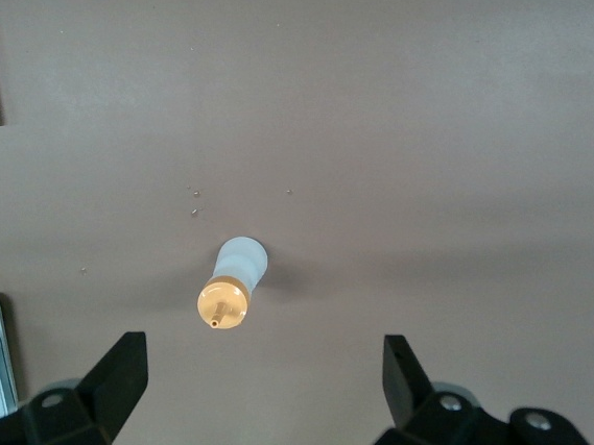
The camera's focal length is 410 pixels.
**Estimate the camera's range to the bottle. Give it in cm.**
42.2

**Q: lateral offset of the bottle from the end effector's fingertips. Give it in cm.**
6.1 to the left

